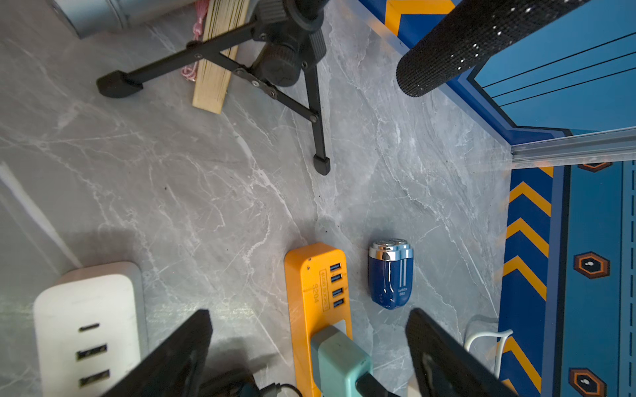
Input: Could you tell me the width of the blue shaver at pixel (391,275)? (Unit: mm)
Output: 53 mm
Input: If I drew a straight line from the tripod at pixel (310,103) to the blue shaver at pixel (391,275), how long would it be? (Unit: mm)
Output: 186 mm
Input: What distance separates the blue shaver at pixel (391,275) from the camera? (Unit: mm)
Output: 241 mm
